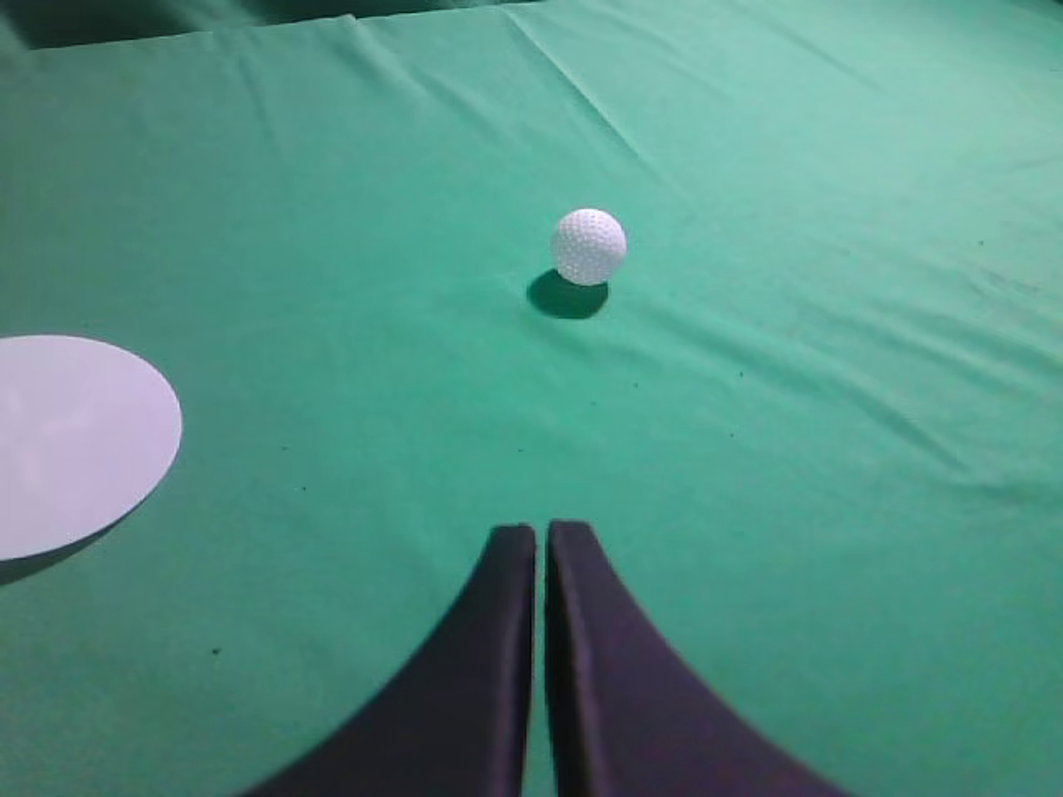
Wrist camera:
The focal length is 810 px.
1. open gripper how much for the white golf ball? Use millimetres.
38 millimeters
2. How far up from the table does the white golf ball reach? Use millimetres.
39 millimeters
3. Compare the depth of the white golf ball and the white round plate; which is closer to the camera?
the white round plate
